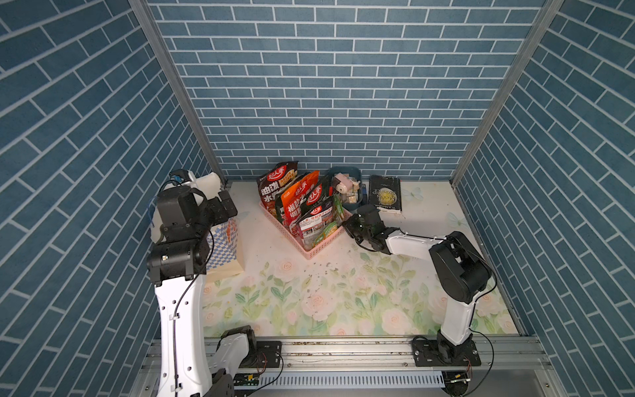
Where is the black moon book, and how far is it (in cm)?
(384, 191), 117.1 cm
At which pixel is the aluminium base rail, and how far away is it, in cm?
(501, 366), 113.3 cm
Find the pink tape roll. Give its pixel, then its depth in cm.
(345, 185), 111.3 cm
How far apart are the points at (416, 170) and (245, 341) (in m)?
1.031
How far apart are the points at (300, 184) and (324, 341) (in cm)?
53.2
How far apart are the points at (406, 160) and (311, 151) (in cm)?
46.3
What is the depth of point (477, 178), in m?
1.101
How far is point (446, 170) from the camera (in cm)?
123.9
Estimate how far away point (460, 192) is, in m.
1.251
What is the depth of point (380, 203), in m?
1.128
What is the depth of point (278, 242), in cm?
101.2
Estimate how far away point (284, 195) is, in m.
0.830
